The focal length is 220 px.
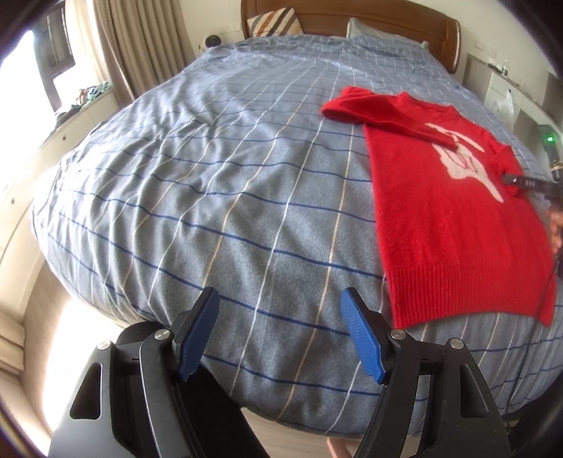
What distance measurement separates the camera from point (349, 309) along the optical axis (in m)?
0.102

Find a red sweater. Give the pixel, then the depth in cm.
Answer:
(449, 218), 17.2 cm

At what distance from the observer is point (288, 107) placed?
335 mm

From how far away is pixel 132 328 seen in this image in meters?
0.151

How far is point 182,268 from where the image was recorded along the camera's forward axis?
172 millimetres

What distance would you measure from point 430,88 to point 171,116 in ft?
2.685

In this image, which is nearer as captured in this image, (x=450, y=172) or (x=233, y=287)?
(x=233, y=287)

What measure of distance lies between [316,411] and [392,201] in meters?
0.198

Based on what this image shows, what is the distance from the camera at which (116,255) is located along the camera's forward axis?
181mm

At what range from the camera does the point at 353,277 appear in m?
0.163

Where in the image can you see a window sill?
(94,108)

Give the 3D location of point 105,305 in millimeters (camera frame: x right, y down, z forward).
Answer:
(-204, 85, 185)

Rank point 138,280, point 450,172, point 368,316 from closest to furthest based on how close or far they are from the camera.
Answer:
1. point 368,316
2. point 138,280
3. point 450,172

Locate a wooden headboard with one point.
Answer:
[386, 20]

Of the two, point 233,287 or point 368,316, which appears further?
point 233,287

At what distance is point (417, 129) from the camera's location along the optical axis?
27.0 centimetres

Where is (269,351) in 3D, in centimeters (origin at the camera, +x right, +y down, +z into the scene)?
(-0.7, 8.9, 14.6)

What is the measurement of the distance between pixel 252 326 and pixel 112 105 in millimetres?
2006

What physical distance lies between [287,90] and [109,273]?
45.5 cm

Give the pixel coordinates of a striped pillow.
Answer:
(274, 20)

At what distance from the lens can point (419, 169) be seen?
0.216m

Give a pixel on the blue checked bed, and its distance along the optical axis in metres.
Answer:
[211,194], 0.221 metres
